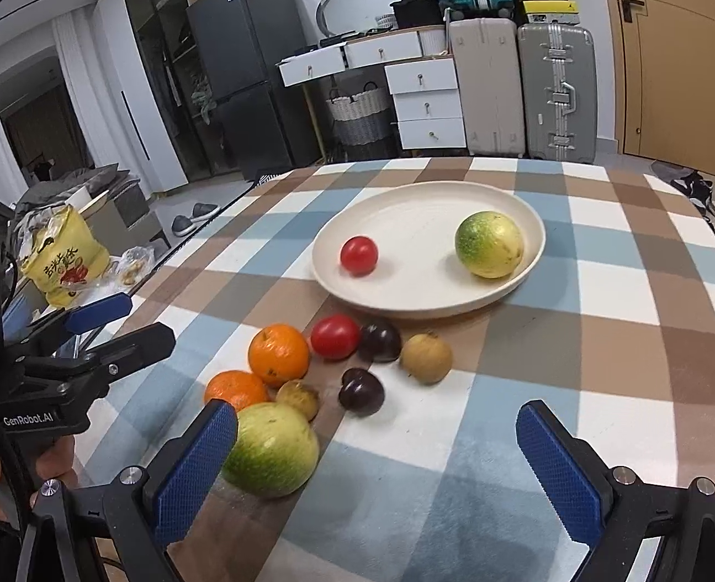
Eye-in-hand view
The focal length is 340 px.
What's the camera depth reading for pixel <640, 316> in m? No need to be exact.
Answer: It's 0.20m away.
Distance of pixel <202, 564> relative to pixel <476, 99> in m? No need to be exact.
Answer: Somewhere around 1.90m.
What distance is pixel <148, 121> from the camera at in m? No need to be exact.
Answer: That's 2.67m.
Relative to the camera, is pixel <481, 573> nearer than pixel <233, 325>?
Answer: Yes.
Depth check: which is nearer the camera, pixel <476, 99> or pixel <202, 564>?
Answer: The nearer one is pixel <202, 564>.
What is the distance between the camera and pixel <307, 355> in m? No need to be exact.
Answer: Depth: 0.24m.
how far between pixel <481, 573> and pixel <307, 355>
Give it in m. No need to be exact.
Answer: My estimate is 0.18m.
